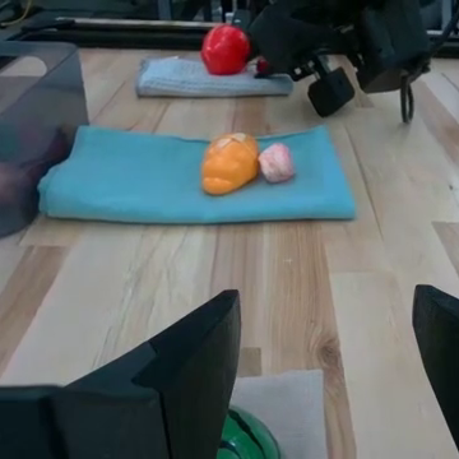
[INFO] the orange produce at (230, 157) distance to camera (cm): 32.3
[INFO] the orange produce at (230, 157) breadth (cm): 4.4
